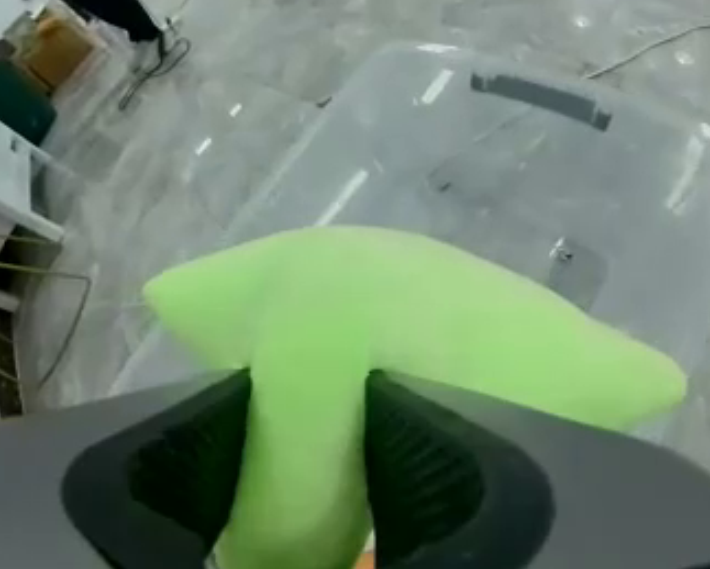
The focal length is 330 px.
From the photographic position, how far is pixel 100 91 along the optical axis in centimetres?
162.9

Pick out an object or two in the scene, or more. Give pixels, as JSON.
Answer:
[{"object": "green pillow", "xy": [414, 319]}, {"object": "bin", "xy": [566, 168]}]

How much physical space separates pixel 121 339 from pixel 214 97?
0.91 m

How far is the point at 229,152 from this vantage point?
910 millimetres

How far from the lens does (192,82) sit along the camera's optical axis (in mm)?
1158

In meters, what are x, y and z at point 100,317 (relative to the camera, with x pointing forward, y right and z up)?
(0.894, -0.792, -0.139)

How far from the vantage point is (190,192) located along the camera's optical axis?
36.17 inches

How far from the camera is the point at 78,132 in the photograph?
150.6cm

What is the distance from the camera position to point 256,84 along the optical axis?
98.6 centimetres

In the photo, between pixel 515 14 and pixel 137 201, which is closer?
pixel 515 14

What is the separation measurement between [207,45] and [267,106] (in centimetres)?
79.7

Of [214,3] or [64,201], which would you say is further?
[214,3]

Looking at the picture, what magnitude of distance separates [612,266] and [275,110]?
93.2 cm

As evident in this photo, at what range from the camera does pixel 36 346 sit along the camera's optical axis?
98.7cm

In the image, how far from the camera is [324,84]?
869mm

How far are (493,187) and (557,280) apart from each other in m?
0.21

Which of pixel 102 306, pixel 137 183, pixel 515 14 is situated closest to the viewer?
pixel 515 14

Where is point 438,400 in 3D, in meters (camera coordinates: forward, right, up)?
(0.098, 0.024, -0.034)
